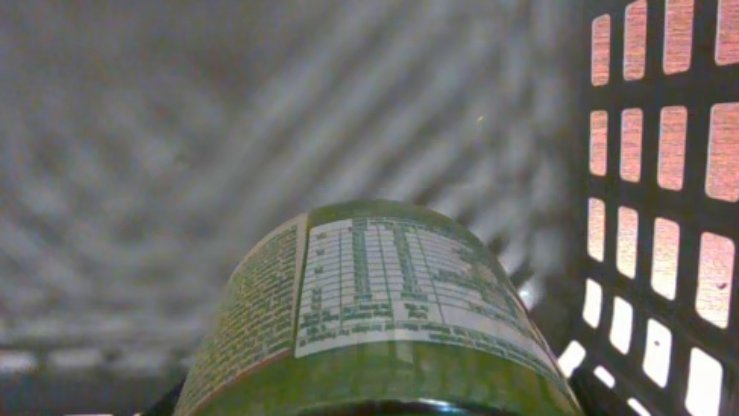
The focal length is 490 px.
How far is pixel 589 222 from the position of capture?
20.6 cm

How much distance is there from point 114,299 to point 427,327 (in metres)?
0.22

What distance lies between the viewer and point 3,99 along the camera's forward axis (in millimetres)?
230

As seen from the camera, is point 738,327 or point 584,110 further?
point 584,110

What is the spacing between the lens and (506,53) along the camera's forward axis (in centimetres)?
21.4

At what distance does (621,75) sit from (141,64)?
199 mm

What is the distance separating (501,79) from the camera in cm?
21.6

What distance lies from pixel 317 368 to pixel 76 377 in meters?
0.25

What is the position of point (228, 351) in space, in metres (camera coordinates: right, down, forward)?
(-0.021, 0.021, 0.073)

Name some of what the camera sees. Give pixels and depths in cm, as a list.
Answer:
- green-lidded jar (375,356): 6.2 cm

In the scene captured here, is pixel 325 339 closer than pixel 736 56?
Yes

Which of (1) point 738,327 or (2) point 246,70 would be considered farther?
(2) point 246,70

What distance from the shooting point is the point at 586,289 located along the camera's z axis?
8.31 inches

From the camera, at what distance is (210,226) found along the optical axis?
0.773 ft

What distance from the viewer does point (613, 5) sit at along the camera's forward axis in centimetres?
17.5

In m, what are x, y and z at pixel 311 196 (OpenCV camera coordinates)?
(-0.027, -0.005, 0.230)

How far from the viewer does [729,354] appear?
129 millimetres

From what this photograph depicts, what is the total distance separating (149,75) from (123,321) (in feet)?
0.40
